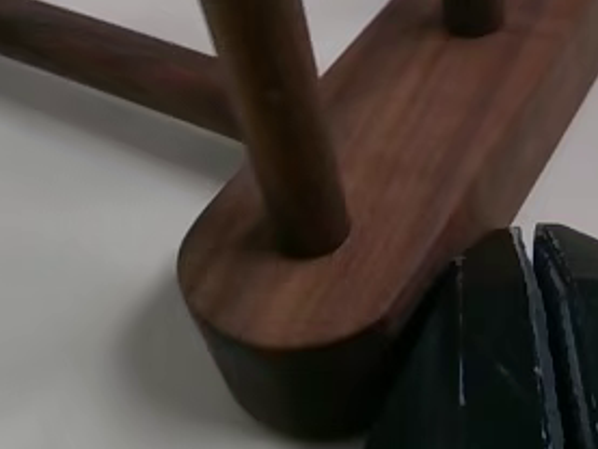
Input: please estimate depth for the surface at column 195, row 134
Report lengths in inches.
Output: Roughly 5.3 in
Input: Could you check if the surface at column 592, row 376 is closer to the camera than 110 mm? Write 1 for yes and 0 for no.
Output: 1
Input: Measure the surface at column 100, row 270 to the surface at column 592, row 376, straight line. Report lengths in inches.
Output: Roughly 2.9 in
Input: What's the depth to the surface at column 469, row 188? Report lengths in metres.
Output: Roughly 0.090 m
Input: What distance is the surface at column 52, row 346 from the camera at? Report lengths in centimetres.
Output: Roughly 11.5 cm
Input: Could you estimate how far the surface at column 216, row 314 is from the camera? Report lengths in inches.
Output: Roughly 3.4 in
